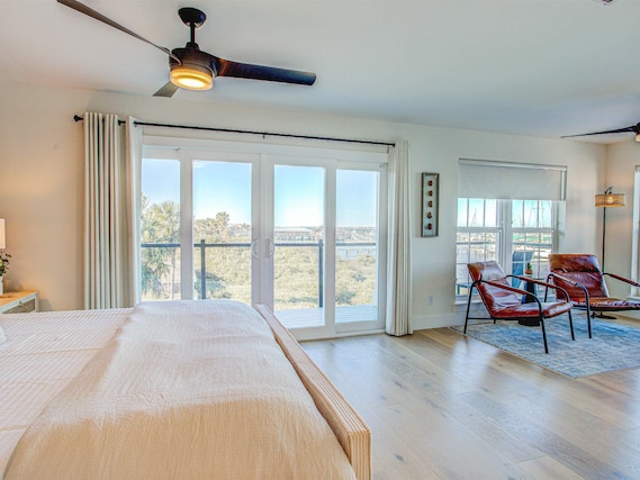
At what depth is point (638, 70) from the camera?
9.11 feet

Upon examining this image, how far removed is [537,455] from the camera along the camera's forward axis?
1995mm

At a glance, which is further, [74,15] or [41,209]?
[41,209]

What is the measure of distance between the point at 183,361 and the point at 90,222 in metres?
2.40

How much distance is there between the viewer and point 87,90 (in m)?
3.27

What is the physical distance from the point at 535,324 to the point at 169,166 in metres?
4.66

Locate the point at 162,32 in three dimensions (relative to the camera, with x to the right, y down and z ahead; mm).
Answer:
(-969, -1283, 2271)

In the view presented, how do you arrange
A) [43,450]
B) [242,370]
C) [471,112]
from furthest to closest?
1. [471,112]
2. [242,370]
3. [43,450]

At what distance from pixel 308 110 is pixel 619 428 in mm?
3587

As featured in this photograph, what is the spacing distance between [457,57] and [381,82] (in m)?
0.66

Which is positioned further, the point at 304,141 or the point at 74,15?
the point at 304,141

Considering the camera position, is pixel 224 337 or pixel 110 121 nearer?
pixel 224 337

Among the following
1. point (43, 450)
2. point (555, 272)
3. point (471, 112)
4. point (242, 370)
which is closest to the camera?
point (43, 450)

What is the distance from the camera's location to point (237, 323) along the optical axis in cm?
193

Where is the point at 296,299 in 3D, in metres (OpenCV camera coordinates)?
(-0.26, 0.66, 4.04)

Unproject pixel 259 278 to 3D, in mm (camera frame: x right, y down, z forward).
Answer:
(-639, 403, 3877)

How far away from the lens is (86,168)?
3.19 metres

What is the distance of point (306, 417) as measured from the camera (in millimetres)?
1072

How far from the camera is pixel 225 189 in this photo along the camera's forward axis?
375 cm

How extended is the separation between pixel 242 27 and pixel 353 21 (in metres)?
0.67

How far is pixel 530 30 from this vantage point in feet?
7.33

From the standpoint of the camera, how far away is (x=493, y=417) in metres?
2.40

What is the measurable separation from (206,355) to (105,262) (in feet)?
7.53
